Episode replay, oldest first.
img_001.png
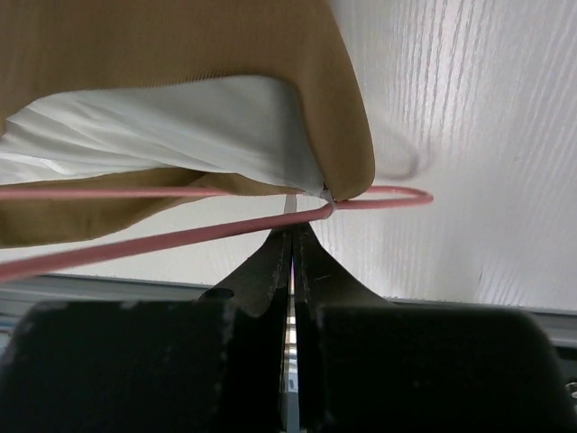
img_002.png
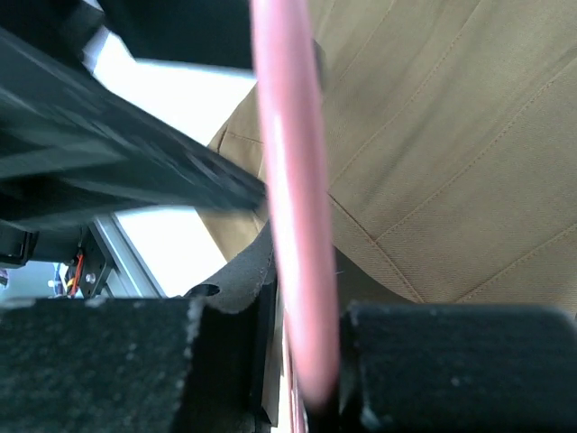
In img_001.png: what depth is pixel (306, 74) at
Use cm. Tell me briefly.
Close to 17.3 cm.
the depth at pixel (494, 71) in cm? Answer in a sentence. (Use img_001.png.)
I'd say 18.9 cm.
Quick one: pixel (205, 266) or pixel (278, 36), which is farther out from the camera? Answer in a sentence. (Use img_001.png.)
Pixel (205, 266) is further away.
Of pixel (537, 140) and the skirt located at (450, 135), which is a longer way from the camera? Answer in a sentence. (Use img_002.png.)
The skirt located at (450, 135), it's more distant.
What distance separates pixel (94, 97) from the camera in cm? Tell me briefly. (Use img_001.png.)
Depth: 19.9 cm.
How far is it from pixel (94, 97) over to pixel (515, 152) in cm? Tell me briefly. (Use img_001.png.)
~24.4 cm
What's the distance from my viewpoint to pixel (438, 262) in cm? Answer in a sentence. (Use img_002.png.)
That's 20.2 cm.
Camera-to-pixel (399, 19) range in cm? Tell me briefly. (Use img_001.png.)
Maybe 18.4 cm.
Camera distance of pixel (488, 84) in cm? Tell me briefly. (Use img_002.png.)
About 21.1 cm from the camera.
